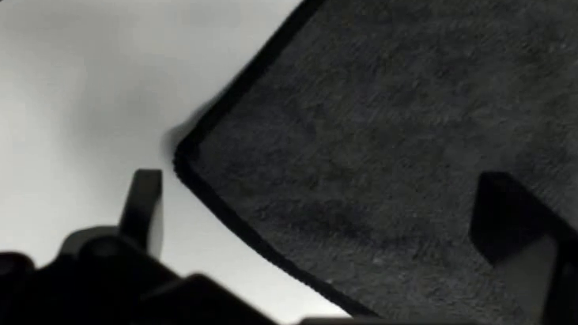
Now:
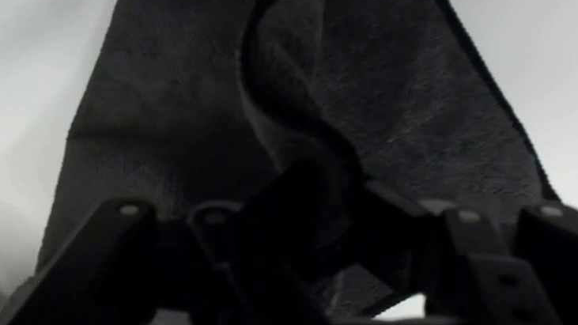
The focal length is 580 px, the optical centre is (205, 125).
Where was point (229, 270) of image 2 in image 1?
on the gripper
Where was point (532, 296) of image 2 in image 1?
on the gripper
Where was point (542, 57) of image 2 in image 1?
out of view
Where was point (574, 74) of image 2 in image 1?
out of view
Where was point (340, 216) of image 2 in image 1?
on the gripper
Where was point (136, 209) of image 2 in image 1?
on the gripper
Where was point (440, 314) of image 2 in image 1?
on the gripper
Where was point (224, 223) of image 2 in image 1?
on the gripper
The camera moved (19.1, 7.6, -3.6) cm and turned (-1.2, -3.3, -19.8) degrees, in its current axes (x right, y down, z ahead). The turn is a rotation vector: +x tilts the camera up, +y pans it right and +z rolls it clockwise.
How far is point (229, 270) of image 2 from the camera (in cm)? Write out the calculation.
Same point in image 1: it moves with the camera, so can't triangulate
Depth ≈ 10.6 cm
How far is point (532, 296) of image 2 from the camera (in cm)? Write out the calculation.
Same point in image 1: it moves with the camera, so can't triangulate
Depth ≈ 9.1 cm
